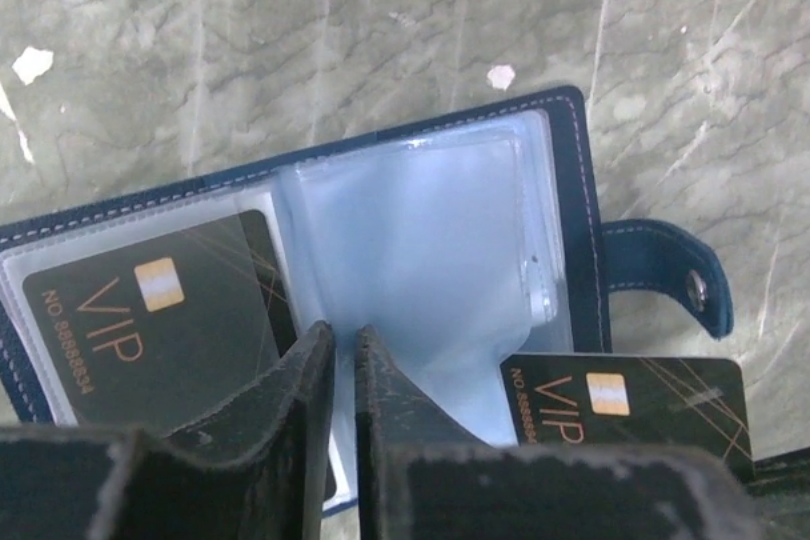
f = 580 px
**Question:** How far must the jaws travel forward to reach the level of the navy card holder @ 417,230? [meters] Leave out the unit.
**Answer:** 0.018

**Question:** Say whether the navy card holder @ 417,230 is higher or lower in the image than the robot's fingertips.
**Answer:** Higher.

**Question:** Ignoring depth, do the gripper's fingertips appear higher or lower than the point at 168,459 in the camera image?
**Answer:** Higher.

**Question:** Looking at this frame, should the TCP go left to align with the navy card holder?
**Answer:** No.

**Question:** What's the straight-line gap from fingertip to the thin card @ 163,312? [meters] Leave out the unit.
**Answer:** 0.045

